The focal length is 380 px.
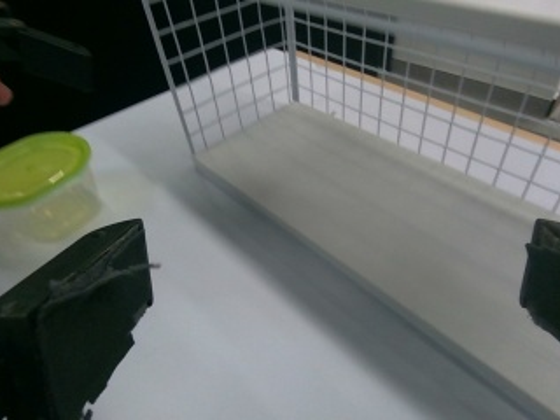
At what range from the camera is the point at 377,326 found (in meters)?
0.263

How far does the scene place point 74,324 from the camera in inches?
2.50

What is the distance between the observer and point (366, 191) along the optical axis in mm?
339

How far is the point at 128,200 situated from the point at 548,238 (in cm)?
37.8

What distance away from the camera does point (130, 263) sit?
8.0cm

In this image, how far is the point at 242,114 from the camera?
0.484 metres

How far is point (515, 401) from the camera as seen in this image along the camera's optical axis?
8.45 inches

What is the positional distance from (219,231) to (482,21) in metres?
0.268

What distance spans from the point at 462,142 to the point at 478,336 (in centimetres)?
23.4

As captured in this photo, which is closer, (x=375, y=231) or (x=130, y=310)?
(x=130, y=310)

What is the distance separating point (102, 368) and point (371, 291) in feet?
0.744

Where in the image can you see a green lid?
(34, 184)

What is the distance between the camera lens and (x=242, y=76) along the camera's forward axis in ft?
1.855

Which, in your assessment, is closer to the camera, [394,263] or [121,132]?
[394,263]

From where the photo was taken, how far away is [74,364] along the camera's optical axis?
6.3cm

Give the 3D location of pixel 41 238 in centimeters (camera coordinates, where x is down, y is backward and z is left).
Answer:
(2.7, -36.6, 22.2)

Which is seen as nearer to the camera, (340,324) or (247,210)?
(340,324)

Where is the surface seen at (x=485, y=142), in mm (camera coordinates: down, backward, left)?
(-72, -390, -219)
